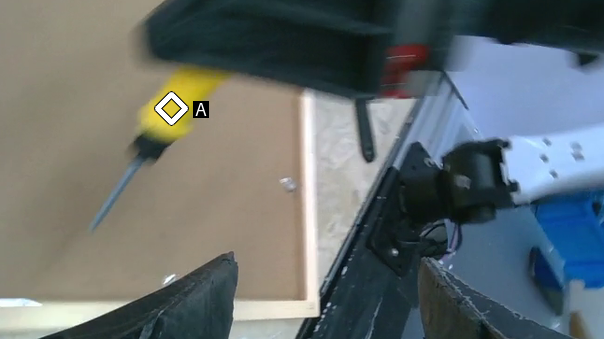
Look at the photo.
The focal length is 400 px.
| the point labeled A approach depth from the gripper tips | 2 inches |
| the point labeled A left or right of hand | left |
